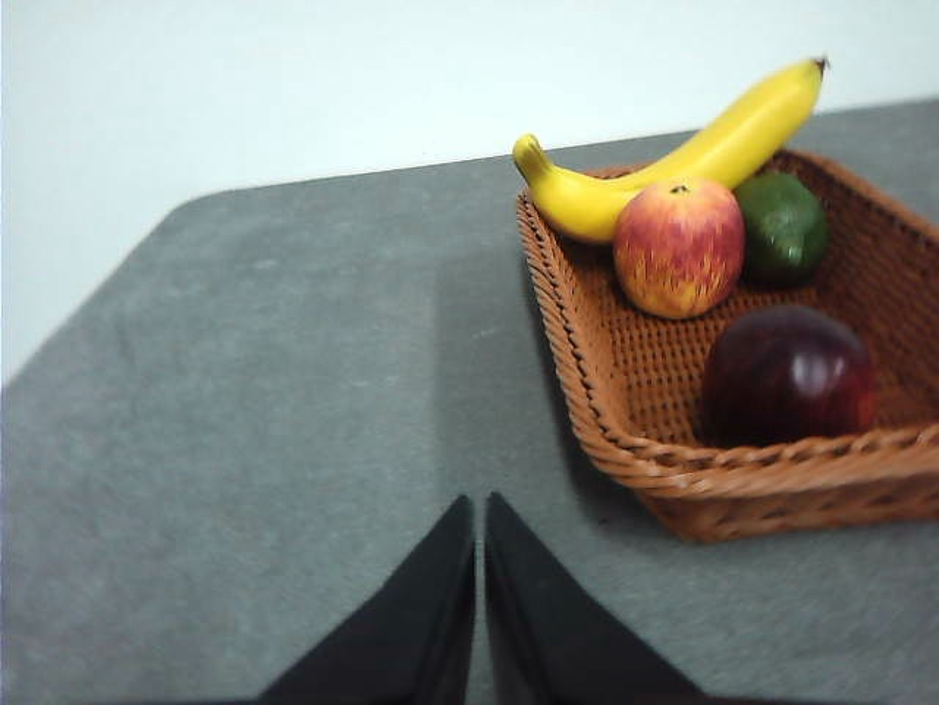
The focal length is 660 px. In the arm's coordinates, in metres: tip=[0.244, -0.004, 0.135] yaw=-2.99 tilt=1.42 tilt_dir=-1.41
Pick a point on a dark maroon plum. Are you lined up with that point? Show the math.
Dark maroon plum: pixel (788, 375)
Where the gripper would land if lowered vertically: below the image
Offset right in the image ≈ 0.108 m
Offset up in the image ≈ 0.117 m
Image right, in the arm's axes = (cos(yaw), sin(yaw)) = (cos(-2.99), sin(-2.99)) = (-0.989, -0.151)
Image up, in the arm's axes = (-sin(yaw), cos(yaw)) = (0.151, -0.989)
Move = offset right · image right + offset up · image up = 0.108 · (-0.989, -0.151) + 0.117 · (0.151, -0.989) = (-0.089, -0.132) m
New position = tip + move = (0.244, -0.004) + (-0.089, -0.132) = (0.155, -0.136) m
Distance to move = √((-0.089)² + (-0.132)²) = 0.159 m
Lined up (within 0.02 m)? 0.159 ≥ 0.02, so no
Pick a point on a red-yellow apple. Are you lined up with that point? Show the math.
Red-yellow apple: pixel (678, 247)
Where the gripper would land if lowered vertically: below the image
Offset right in the image ≈ 0.097 m
Offset up in the image ≈ 0.231 m
Image right, in the arm's axes = (cos(yaw), sin(yaw)) = (cos(-2.99), sin(-2.99)) = (-0.989, -0.151)
Image up, in the arm's axes = (-sin(yaw), cos(yaw)) = (0.151, -0.989)
Move = offset right · image right + offset up · image up = 0.097 · (-0.989, -0.151) + 0.231 · (0.151, -0.989) = (-0.061, -0.243) m
New position = tip + move = (0.244, -0.004) + (-0.061, -0.243) = (0.183, -0.247) m
Distance to move = √((-0.061)² + (-0.243)²) = 0.251 m
Lined up (within 0.02 m)? 0.251 ≥ 0.02, so no
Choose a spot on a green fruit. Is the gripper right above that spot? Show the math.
Green fruit: pixel (781, 223)
Where the gripper would land if lowered vertically: below the image
Offset right in the image ≈ 0.159 m
Offset up in the image ≈ 0.259 m
Image right, in the arm's axes = (cos(yaw), sin(yaw)) = (cos(-2.99), sin(-2.99)) = (-0.989, -0.151)
Image up, in the arm's axes = (-sin(yaw), cos(yaw)) = (0.151, -0.989)
Move = offset right · image right + offset up · image up = 0.159 · (-0.989, -0.151) + 0.259 · (0.151, -0.989) = (-0.118, -0.280) m
New position = tip + move = (0.244, -0.004) + (-0.118, -0.280) = (0.126, -0.284) m
Distance to move = √((-0.118)² + (-0.280)²) = 0.304 m
Lined up (within 0.02 m)? 0.304 ≥ 0.02, so no
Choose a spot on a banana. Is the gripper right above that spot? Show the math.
Banana: pixel (690, 152)
Where the gripper would land if lowered vertically: below the image
Offset right in the image ≈ 0.126 m
Offset up in the image ≈ 0.322 m
Image right, in the arm's axes = (cos(yaw), sin(yaw)) = (cos(-2.99), sin(-2.99)) = (-0.989, -0.151)
Image up, in the arm's axes = (-sin(yaw), cos(yaw)) = (0.151, -0.989)
Move = offset right · image right + offset up · image up = 0.126 · (-0.989, -0.151) + 0.322 · (0.151, -0.989) = (-0.076, -0.337) m
New position = tip + move = (0.244, -0.004) + (-0.076, -0.337) = (0.168, -0.341) m
Distance to move = √((-0.076)² + (-0.337)²) = 0.345 m
Lined up (within 0.02 m)? 0.345 ≥ 0.02, so no
